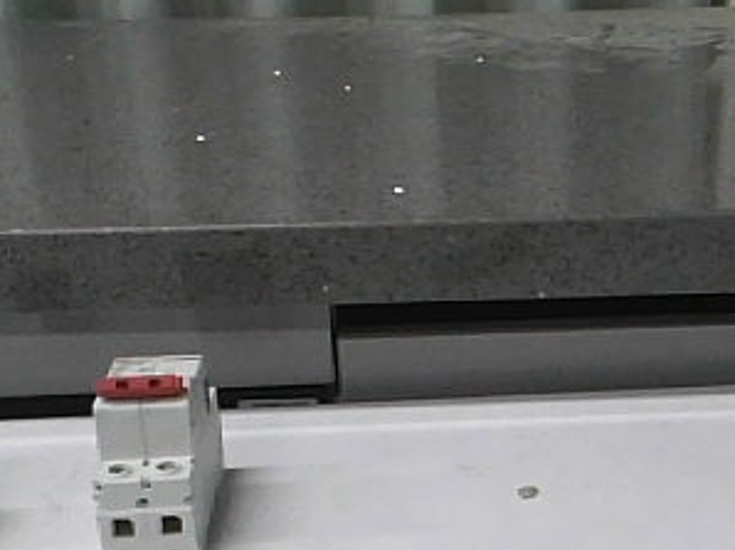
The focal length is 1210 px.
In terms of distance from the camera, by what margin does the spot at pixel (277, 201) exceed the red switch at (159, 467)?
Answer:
12.9 centimetres.
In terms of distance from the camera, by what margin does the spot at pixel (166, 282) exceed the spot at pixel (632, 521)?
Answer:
7.8 centimetres.
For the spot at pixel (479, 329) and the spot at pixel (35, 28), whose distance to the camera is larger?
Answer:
The spot at pixel (35, 28).
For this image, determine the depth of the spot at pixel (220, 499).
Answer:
52.2 centimetres.
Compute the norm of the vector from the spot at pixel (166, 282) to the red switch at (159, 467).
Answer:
12.4 centimetres.
